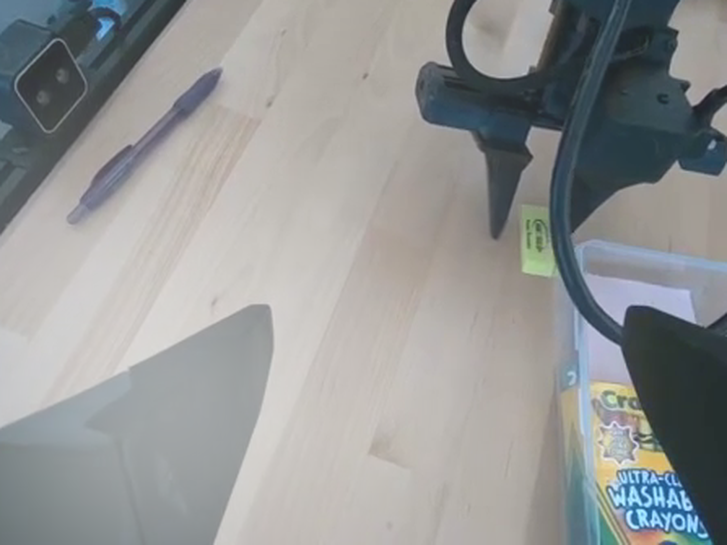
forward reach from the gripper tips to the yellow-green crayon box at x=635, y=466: 11.7 cm
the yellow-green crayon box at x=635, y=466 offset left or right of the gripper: 11.8 cm to the right
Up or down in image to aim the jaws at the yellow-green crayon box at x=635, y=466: down
